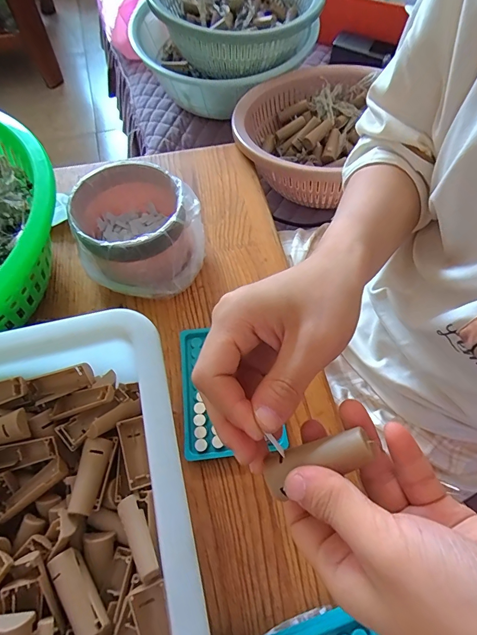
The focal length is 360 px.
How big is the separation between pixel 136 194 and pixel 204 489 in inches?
12.87

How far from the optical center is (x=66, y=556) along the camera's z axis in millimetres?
221

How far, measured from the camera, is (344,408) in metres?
0.171

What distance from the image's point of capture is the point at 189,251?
421mm

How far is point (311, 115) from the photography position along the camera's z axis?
1.940 feet

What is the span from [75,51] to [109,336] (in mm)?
1767

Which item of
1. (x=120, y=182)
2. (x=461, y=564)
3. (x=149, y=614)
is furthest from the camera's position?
(x=120, y=182)

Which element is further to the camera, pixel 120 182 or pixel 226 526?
pixel 120 182

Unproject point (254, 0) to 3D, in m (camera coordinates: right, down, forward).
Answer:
(0.027, -0.537, 0.634)

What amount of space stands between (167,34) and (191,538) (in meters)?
0.837

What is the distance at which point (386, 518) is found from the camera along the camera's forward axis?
12.9 centimetres

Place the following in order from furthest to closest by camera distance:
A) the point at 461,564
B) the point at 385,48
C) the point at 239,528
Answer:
the point at 385,48
the point at 239,528
the point at 461,564

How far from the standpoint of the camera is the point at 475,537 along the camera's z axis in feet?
0.461

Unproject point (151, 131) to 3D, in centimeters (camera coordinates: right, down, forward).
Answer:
(-16.9, -36.0, 71.9)

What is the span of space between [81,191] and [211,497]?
1.093 ft

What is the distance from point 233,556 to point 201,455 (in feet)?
0.278

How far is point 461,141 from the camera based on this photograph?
0.224 m

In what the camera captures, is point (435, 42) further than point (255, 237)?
No

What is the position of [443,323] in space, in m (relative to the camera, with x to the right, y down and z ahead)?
(0.141, 0.004, 0.246)

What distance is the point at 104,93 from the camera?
1.517 m

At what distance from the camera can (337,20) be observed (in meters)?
0.724

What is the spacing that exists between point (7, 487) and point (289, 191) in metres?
0.474

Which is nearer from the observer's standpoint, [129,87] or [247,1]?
[247,1]
